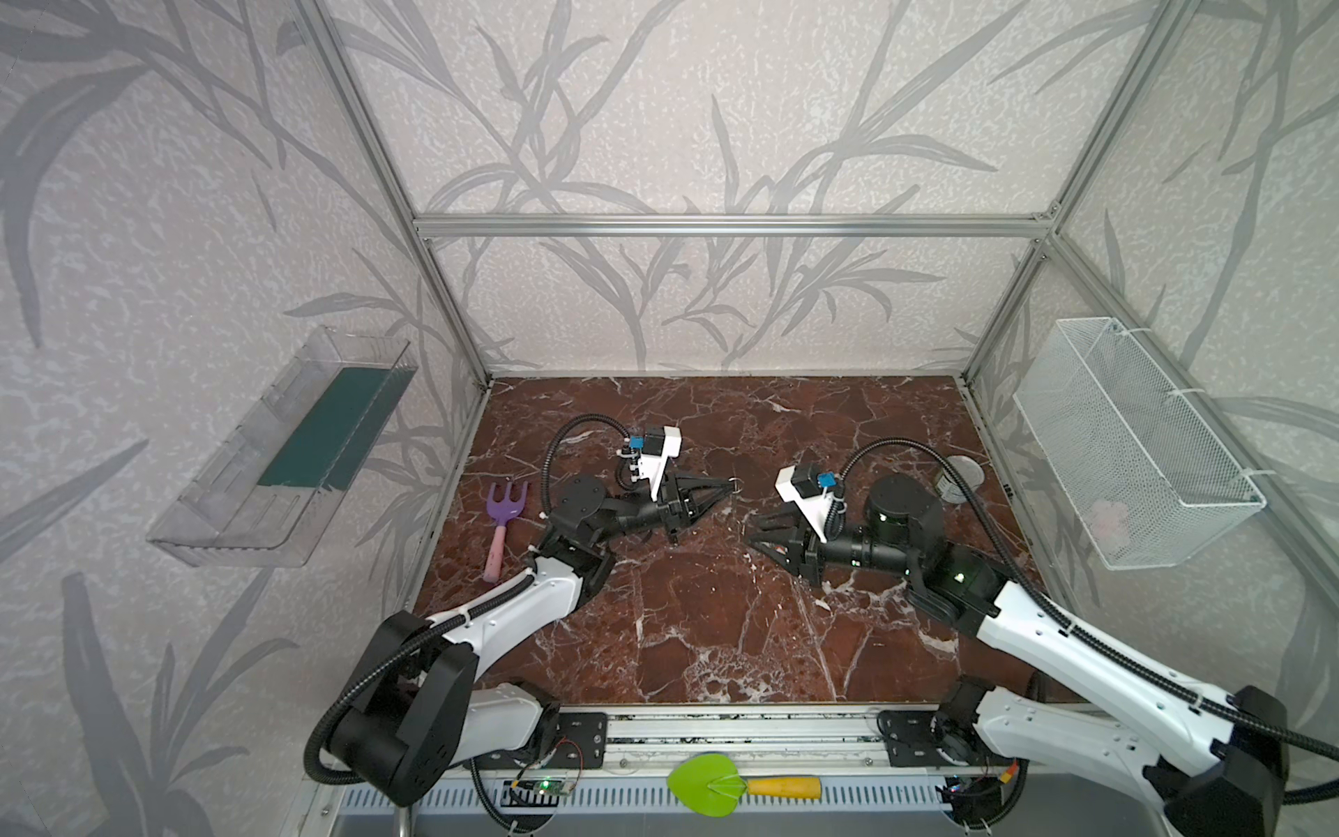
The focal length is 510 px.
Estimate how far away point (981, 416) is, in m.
1.221
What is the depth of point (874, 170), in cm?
91.4
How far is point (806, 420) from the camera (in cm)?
115.9
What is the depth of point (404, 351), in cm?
76.4
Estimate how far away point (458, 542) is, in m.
0.963
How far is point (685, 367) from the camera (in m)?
1.263
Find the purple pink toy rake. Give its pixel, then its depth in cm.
(502, 512), 99.0 cm
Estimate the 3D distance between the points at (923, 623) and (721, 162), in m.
0.868
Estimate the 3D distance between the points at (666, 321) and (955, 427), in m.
0.693
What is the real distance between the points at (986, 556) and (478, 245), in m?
1.003
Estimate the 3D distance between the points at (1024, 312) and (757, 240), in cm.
59.8
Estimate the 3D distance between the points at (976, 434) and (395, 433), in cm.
118.9
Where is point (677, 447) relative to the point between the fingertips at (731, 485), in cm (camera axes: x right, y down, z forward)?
-7.0, -5.4, -5.4
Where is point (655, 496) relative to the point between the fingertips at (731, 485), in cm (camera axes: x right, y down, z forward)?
-9.8, 1.0, -4.0
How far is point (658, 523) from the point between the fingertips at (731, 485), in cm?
10.9
